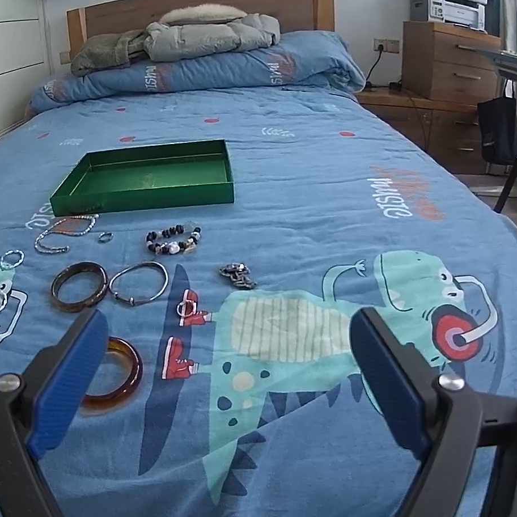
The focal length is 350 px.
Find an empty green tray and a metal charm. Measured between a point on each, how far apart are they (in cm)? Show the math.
Empty green tray: pixel (144, 201), depth ≈ 52.7 cm
Metal charm: pixel (237, 276), depth ≈ 38.4 cm
Difference in the image plane ≈ 16.6 cm
Depth difference = 52.7 - 38.4 = 14.3 cm
Distance = sqrt(difference in the image plane^2 + depth difference^2) = sqrt(16.6^2 + 14.3^2) = 21.9 cm
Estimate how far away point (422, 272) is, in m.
0.36
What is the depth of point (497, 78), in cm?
142.7
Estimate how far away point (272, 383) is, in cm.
27.1
